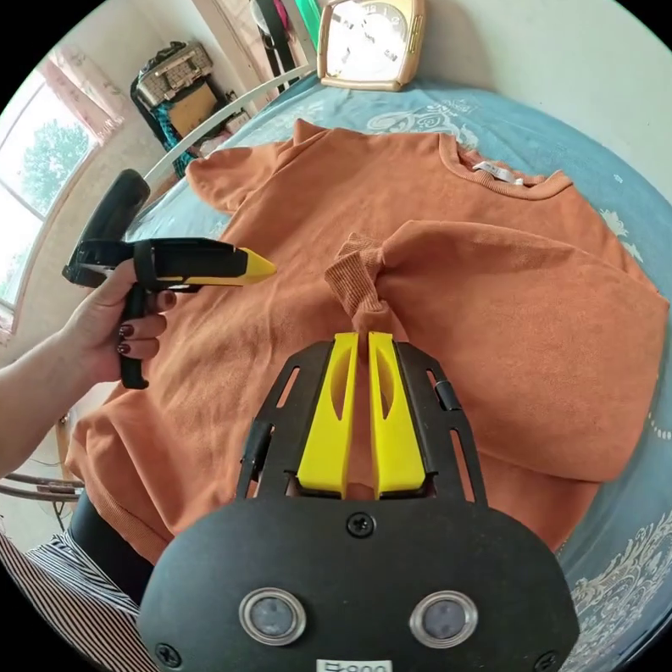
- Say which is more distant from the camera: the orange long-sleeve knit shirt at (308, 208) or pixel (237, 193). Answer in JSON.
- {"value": "pixel (237, 193)"}
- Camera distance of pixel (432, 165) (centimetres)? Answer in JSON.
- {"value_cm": 28.2}
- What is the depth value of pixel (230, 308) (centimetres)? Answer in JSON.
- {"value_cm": 30.5}
